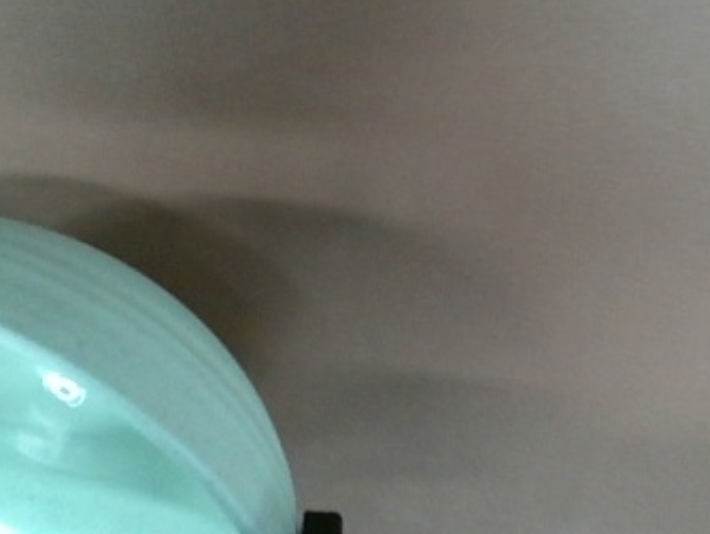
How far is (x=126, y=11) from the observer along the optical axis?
0.522 ft

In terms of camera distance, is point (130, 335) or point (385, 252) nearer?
point (130, 335)

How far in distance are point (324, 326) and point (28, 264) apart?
0.243 feet

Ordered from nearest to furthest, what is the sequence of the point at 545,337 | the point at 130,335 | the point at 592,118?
the point at 130,335
the point at 592,118
the point at 545,337

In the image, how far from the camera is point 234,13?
0.514ft

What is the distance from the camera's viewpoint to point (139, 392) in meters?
0.117

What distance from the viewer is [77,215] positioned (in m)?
0.180

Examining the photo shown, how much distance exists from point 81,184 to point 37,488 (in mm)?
73

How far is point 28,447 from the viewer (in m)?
0.190

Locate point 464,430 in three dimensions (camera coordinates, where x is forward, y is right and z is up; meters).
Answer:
(0.192, 0.025, -0.038)

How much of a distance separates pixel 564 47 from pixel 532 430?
0.087 m

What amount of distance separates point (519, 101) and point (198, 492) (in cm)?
10.9

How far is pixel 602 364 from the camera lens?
179 mm

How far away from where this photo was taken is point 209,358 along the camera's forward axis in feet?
0.457

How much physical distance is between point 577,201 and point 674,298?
0.030 m

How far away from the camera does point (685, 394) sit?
18.0cm

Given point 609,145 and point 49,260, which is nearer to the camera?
point 49,260

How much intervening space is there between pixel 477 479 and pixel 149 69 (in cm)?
11.9

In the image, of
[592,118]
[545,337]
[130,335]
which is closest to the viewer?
[130,335]

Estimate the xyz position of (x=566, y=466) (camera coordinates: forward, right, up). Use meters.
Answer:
(0.192, 0.049, -0.047)

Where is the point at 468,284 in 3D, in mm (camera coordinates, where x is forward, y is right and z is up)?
(175, 24, -4)

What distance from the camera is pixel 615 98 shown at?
0.506 ft

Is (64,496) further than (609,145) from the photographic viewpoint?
Yes
